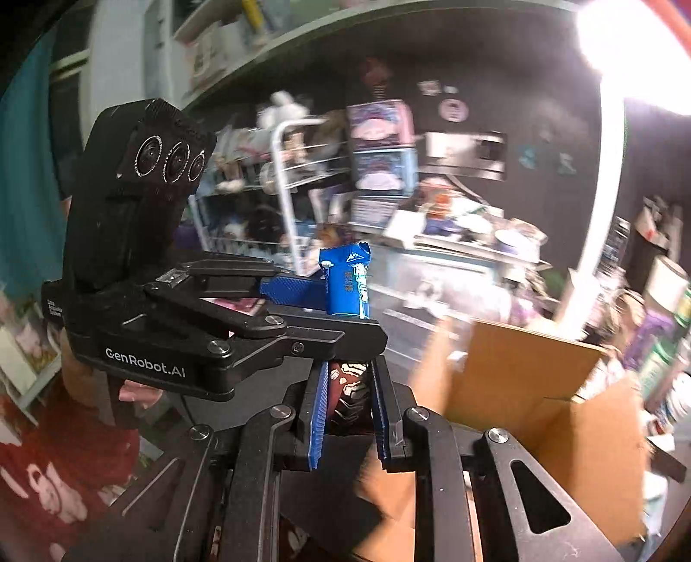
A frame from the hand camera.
Measured point to point, the surface at (453, 315) and the surface at (309, 157) are 396 mm apart.
In this photo, of the surface at (377, 387) and the surface at (309, 157), the one closer to the camera is the surface at (377, 387).
The distance between the lens and the surface at (453, 315) is 372 mm.
Out of the surface at (353, 199) and the surface at (444, 386), the one further from the camera is the surface at (353, 199).
By my estimate, the surface at (464, 323) is 364 mm from the camera.
The real-world distance between the surface at (464, 323) and the surface at (470, 211) is approximately 209 mm.
